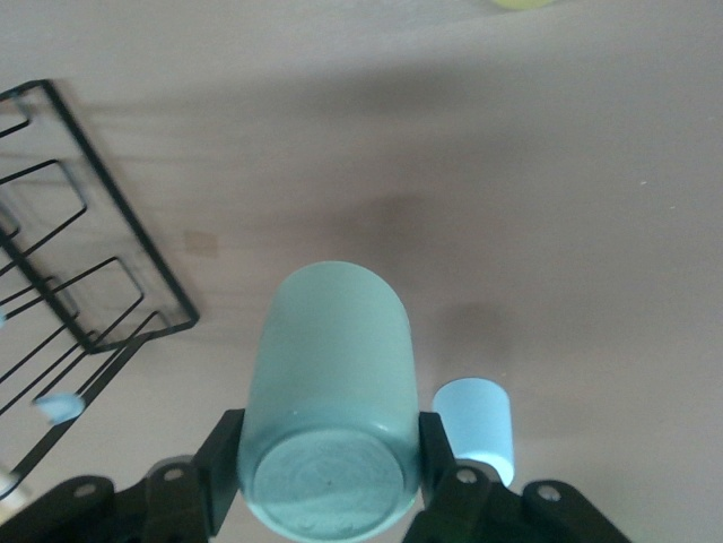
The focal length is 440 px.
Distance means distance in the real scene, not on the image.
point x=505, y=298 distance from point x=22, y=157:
41.5 cm.
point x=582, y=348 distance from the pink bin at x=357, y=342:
Not in the image.
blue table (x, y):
No blue table visible.
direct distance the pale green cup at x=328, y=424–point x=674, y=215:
33.1 cm.
